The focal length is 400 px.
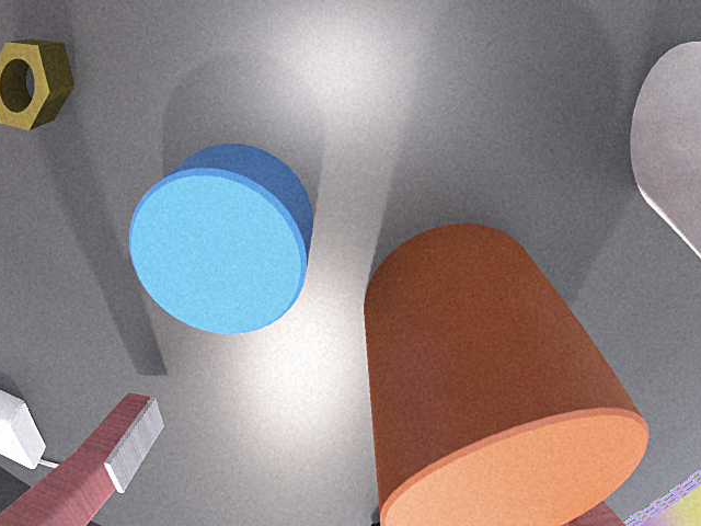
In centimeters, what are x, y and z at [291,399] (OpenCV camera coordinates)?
(-1.9, 4.3, 12.2)

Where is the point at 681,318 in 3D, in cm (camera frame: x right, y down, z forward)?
(12.1, 2.1, 11.1)

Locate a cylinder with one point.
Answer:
(225, 239)

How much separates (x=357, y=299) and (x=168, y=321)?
0.179 feet

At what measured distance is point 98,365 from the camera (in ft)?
0.378

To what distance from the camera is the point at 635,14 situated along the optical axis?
0.064 m

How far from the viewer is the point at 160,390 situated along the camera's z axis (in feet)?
0.395

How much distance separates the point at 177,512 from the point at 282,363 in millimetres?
139

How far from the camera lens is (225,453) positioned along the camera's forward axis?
0.138 meters

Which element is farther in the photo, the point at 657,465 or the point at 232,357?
the point at 657,465

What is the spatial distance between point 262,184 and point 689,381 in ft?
0.637

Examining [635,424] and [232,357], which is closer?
[635,424]

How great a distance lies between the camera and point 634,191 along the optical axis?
87mm

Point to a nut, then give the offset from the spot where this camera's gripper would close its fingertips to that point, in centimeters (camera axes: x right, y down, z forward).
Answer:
(15, 88), offset (-7.4, -9.0, -4.1)

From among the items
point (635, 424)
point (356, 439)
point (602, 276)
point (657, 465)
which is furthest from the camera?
point (657, 465)

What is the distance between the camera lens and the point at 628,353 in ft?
0.386

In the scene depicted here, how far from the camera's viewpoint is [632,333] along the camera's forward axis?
113 mm

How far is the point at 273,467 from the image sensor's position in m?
0.143

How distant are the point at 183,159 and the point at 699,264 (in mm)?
158
